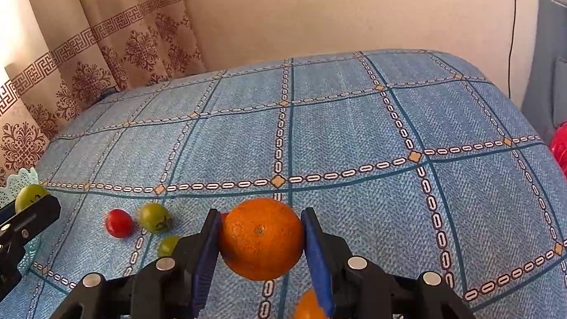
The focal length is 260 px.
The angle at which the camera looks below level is 44 deg.
